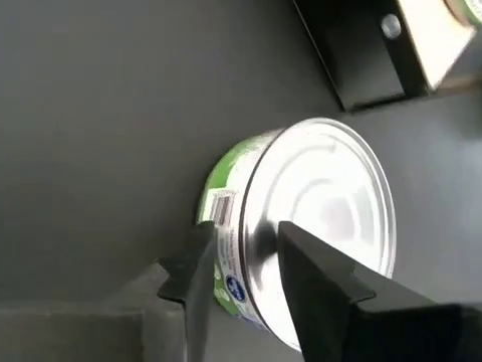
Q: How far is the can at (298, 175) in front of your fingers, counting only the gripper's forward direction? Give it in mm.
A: 15 millimetres
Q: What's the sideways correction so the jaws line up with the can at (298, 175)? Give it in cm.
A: 2.0 centimetres to the right
